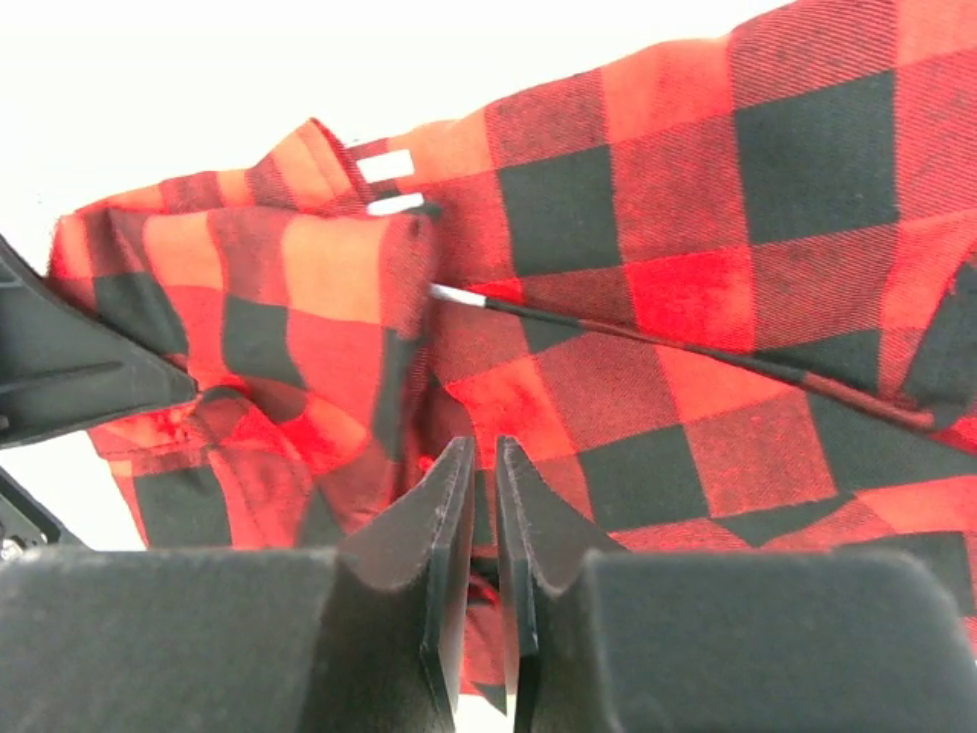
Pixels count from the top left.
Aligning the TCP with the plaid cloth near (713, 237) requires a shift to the right.
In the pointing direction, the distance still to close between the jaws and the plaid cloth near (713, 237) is 5.8 centimeters.
